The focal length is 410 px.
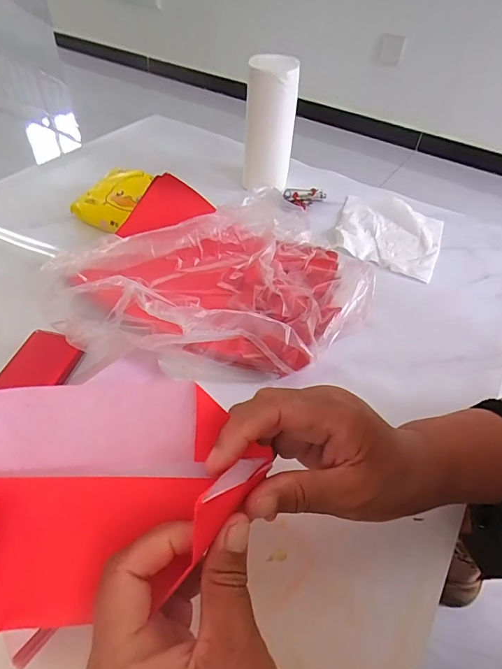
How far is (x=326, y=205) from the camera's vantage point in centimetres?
57.4

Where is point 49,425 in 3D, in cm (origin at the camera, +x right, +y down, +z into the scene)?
(-9.5, 4.3, 19.2)

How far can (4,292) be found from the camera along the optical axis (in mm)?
429

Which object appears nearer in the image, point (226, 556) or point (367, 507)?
point (226, 556)

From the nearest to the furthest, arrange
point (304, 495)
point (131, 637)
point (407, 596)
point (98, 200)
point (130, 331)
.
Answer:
1. point (131, 637)
2. point (304, 495)
3. point (407, 596)
4. point (130, 331)
5. point (98, 200)

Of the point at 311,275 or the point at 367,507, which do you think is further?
the point at 311,275

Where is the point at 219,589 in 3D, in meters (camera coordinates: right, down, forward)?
(-0.013, 0.108, 0.169)

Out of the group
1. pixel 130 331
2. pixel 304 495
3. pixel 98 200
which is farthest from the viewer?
pixel 98 200

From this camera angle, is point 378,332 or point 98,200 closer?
point 378,332

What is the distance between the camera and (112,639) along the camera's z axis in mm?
146

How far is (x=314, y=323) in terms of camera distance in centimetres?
40.1

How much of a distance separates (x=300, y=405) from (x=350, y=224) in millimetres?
387

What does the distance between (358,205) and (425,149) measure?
76.6 centimetres

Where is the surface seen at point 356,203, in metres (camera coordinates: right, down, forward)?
(0.144, -0.178, 0.578)

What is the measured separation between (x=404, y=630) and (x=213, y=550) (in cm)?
16.6

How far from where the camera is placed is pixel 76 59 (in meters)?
1.619

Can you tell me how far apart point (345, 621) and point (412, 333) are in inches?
10.82

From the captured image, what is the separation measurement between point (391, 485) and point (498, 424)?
0.099 m

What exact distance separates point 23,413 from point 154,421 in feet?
0.195

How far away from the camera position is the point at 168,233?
0.380 meters

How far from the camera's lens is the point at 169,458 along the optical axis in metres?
0.203

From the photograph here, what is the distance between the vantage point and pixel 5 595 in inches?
6.63

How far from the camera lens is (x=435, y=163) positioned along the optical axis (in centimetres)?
120.9
